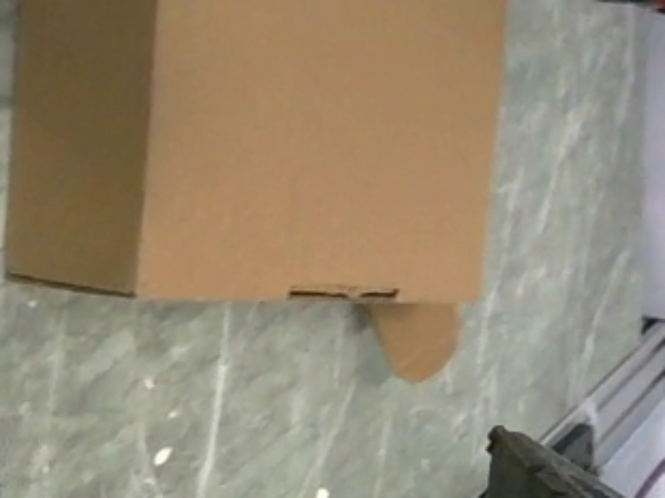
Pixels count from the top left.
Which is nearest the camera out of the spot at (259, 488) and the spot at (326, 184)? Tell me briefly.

the spot at (326, 184)

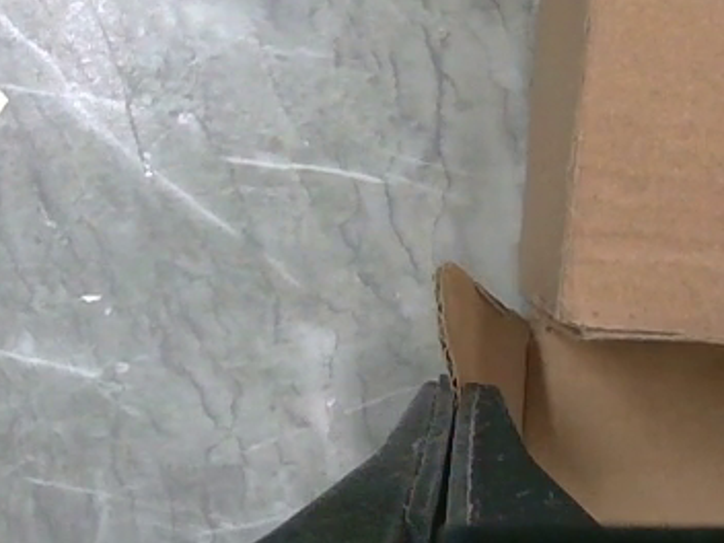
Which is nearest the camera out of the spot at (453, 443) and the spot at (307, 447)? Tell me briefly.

the spot at (453, 443)

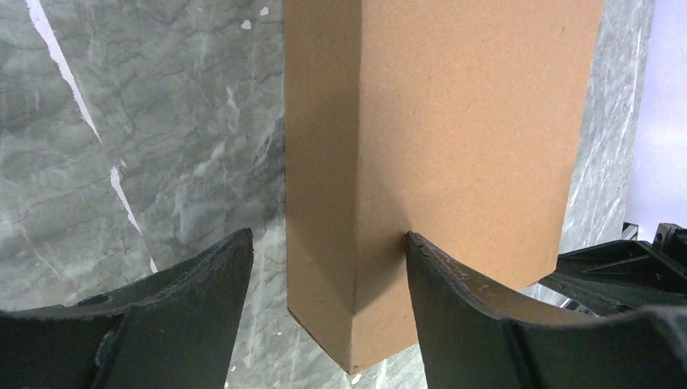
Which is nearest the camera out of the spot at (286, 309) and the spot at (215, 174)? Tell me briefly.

the spot at (215, 174)

